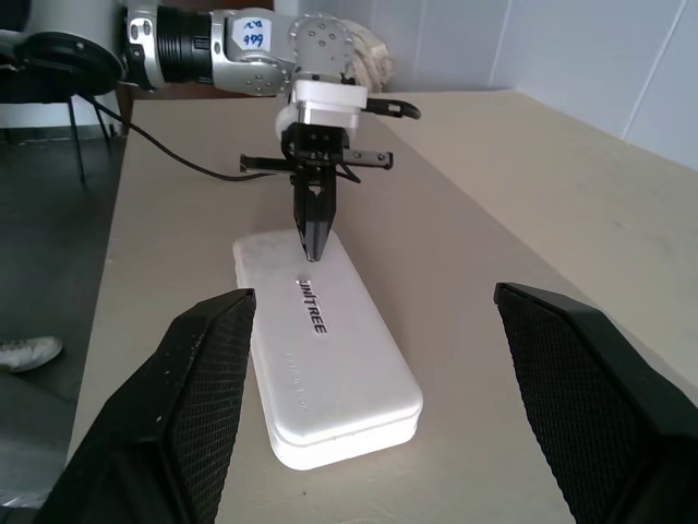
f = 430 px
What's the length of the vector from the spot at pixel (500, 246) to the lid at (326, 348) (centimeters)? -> Approximately 24.9 centimeters
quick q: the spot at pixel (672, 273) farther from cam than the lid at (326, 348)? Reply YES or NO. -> YES
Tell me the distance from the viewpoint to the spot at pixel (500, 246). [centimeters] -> Approximately 43.8 centimeters
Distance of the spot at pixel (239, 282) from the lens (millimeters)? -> Approximately 324 millimeters
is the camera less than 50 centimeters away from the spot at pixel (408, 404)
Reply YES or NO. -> YES
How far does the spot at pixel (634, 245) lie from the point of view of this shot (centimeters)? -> Approximately 45.7 centimeters
